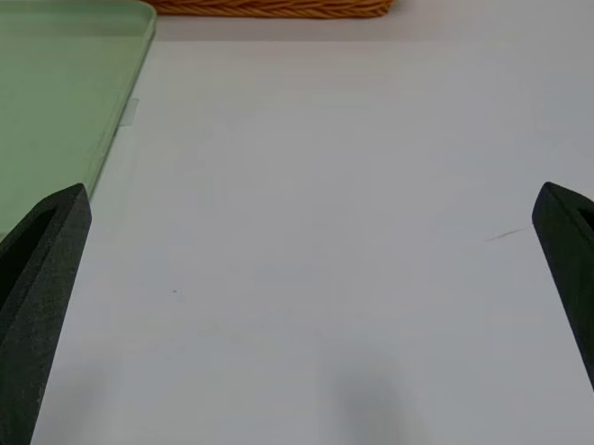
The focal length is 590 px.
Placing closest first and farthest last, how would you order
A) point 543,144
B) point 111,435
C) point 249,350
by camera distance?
point 111,435 < point 249,350 < point 543,144

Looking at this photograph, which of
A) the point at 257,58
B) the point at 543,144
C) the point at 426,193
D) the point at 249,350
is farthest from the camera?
the point at 257,58

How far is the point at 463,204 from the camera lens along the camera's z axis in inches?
11.37

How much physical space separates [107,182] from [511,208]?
200 mm

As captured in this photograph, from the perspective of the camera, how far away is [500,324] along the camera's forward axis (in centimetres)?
23.4

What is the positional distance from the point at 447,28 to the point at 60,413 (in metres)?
0.38

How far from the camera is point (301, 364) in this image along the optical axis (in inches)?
8.49

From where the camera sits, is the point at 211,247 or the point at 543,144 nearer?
the point at 211,247

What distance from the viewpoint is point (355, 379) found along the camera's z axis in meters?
0.21

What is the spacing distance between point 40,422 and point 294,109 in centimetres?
22.5

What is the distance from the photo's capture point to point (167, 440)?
191 millimetres

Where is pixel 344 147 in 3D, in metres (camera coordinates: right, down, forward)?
(0.025, -0.041, 0.322)

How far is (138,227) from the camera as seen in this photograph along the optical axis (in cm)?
26.8

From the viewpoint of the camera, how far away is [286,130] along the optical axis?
0.33 meters

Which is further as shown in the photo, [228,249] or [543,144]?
[543,144]

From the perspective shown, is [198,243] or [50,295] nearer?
[50,295]

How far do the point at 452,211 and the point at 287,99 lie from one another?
0.13m

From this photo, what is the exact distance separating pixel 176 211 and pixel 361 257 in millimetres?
90

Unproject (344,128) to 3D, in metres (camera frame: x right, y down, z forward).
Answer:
(0.026, -0.054, 0.337)

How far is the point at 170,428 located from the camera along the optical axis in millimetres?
194

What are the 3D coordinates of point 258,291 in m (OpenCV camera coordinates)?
(-0.016, 0.029, 0.242)

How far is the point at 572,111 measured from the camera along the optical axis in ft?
1.17

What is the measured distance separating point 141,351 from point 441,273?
12.8 centimetres
